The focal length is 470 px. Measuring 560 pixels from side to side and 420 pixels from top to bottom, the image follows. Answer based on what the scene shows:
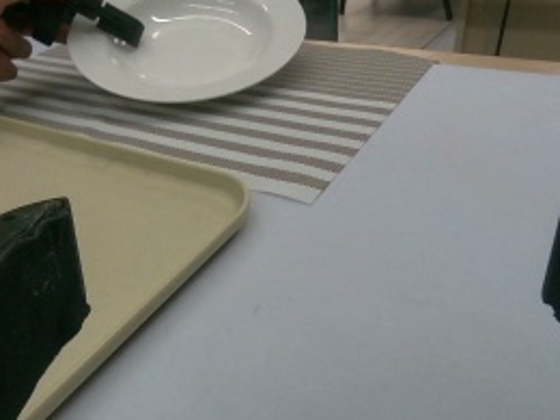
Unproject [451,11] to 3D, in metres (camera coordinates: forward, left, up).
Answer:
(3.121, -1.135, 1.312)

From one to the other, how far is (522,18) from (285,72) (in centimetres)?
120.0

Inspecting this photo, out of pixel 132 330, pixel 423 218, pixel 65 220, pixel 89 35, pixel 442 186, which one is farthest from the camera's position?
pixel 89 35

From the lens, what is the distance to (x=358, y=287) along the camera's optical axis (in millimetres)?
211

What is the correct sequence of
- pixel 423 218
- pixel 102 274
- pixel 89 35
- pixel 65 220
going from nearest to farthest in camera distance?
1. pixel 65 220
2. pixel 102 274
3. pixel 423 218
4. pixel 89 35

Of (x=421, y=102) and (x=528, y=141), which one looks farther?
(x=421, y=102)

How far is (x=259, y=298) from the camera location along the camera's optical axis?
0.692 ft

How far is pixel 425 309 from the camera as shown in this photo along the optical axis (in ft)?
0.645

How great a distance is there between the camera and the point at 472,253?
0.729ft

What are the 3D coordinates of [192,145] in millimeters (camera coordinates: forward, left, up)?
(339, 63, 46)

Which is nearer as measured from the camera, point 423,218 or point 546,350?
point 546,350

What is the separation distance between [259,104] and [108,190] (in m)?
0.155

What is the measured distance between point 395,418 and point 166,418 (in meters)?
0.080

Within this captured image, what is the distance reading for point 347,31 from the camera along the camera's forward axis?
3007 millimetres

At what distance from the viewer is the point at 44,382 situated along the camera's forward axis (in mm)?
180

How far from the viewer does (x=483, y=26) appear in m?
1.400

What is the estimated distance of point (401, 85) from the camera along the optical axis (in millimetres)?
404

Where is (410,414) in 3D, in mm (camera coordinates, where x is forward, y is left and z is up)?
(158, -45, -70)

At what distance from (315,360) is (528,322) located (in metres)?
0.087

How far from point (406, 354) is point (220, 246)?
0.108 metres

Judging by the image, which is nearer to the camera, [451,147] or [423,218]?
[423,218]

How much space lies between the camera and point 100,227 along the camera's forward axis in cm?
25.8

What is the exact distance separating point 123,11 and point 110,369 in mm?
352
